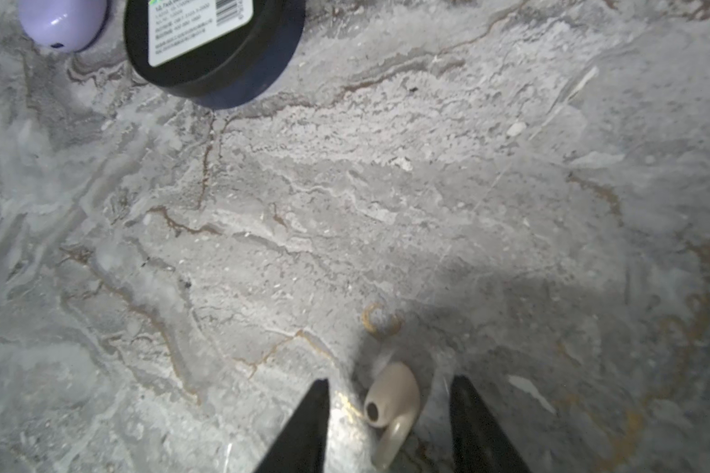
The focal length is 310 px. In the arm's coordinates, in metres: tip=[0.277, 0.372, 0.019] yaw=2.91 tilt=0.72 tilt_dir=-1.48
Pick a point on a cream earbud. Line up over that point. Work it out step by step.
Cream earbud: at (392, 405)
Spot straight below the gripper: (394, 397)
Offset right in the picture ≈ -0.001 m
Offset up in the picture ≈ -0.001 m
Picture right, in the arm's axes = (cos(yaw), sin(yaw)) = (cos(2.91), sin(2.91)) = (-0.973, 0.230)
Picture up, in the arm's axes = (-sin(yaw), cos(yaw)) = (-0.230, -0.973)
Move = offset right * picture right + offset up * picture up = -0.001 * (-0.973, 0.230) + (-0.001) * (-0.230, -0.973) = (0.001, 0.001) m
Target = tip + move = (0.277, 0.372) + (0.001, 0.001) = (0.278, 0.373) m
Length of the move = sqrt(0.001^2 + 0.001^2) = 0.001 m
Lined up to begin with (within 0.02 m)? 0.001 < 0.02, so yes
